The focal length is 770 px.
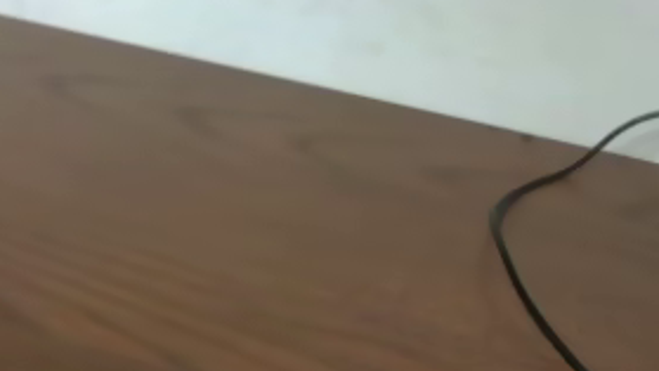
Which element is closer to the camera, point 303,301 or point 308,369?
point 308,369

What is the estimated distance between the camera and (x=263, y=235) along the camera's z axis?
1.490 ft

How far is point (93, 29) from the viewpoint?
733 millimetres

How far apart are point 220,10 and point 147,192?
0.780 feet

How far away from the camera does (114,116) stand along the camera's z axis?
0.58 metres

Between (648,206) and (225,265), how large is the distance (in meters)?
0.29

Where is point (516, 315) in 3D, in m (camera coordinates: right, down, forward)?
(0.098, 0.068, 0.392)

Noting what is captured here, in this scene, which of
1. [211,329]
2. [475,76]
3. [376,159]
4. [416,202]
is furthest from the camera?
[475,76]

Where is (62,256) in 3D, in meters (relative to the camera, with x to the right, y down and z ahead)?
(-0.137, 0.038, 0.427)

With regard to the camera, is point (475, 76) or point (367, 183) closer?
point (367, 183)

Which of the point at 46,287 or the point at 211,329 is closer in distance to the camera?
the point at 211,329

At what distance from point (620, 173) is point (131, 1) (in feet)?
1.43

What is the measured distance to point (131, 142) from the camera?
21.53 inches

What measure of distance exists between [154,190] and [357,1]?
0.770 feet

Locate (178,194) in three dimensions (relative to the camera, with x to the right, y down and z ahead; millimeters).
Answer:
(-89, 7, 488)

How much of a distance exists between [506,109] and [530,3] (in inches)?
3.39

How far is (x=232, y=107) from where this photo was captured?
1.998ft

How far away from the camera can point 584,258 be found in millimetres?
444

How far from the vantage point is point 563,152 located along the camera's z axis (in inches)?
22.67

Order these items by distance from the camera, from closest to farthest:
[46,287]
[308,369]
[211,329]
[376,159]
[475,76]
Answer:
[308,369] → [211,329] → [46,287] → [376,159] → [475,76]

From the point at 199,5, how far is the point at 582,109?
329mm

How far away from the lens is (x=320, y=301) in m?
0.40

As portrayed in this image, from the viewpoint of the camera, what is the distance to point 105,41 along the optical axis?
721 mm
